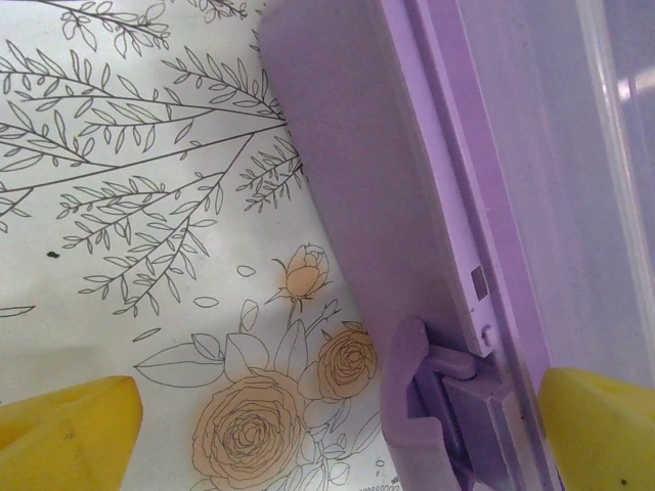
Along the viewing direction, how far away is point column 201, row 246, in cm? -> 12.2
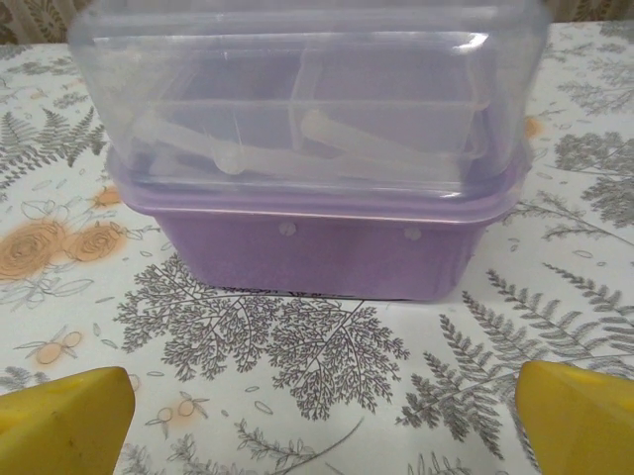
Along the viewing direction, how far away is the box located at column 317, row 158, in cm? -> 12.8
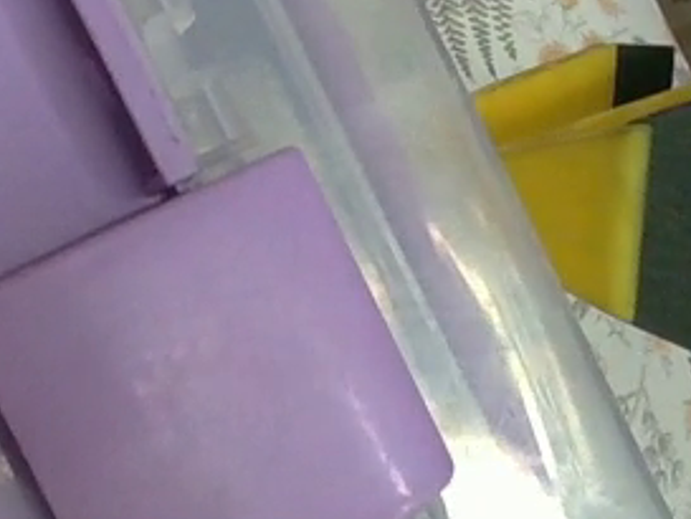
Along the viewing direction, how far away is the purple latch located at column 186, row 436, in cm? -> 10.2
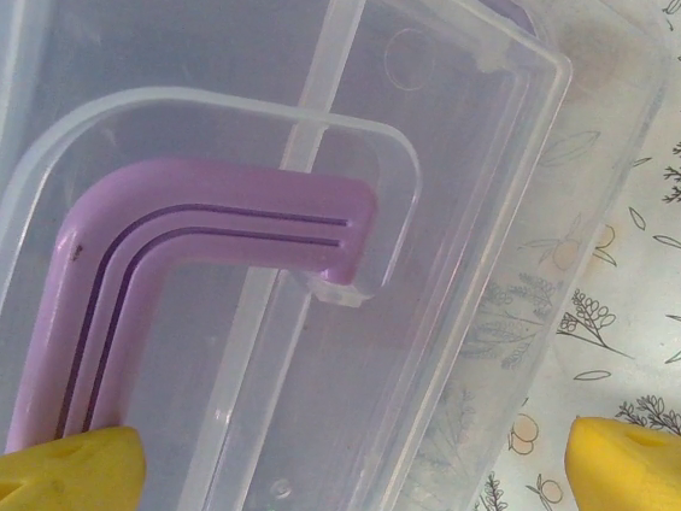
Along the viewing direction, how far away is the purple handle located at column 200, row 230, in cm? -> 8.9
